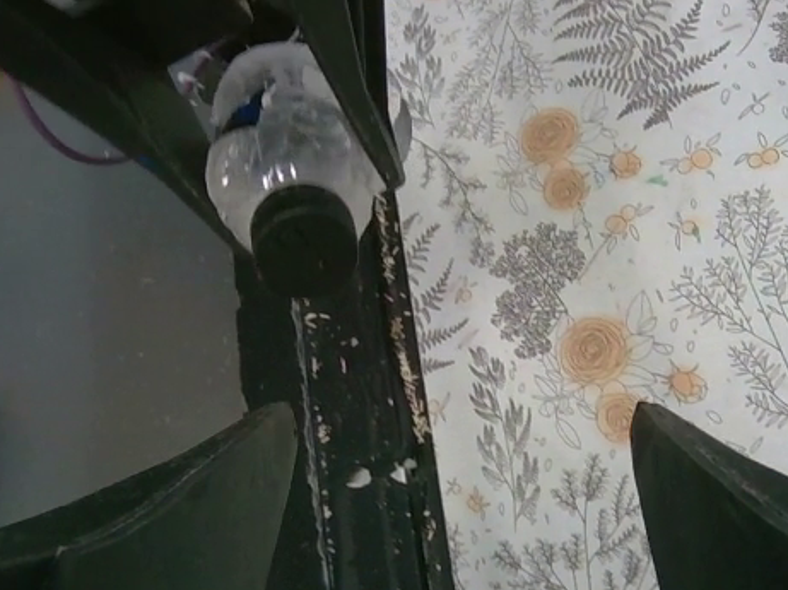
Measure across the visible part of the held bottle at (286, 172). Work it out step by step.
Physical size ≈ 5.0 cm
Edges: (218, 210), (354, 135)
Size in the image = √((354 − 218)² + (210 − 135)²) = 155 px
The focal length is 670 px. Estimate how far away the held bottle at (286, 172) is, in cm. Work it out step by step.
Depth = focal length × physical size / size in the image = 670 × 5.0 / 155 = 21.6 cm
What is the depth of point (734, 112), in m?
0.388
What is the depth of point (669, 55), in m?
0.414
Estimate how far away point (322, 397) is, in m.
0.457
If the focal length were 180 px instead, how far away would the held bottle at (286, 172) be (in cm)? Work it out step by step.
Depth = focal length × physical size / size in the image = 180 × 5.0 / 155 = 5.8 cm
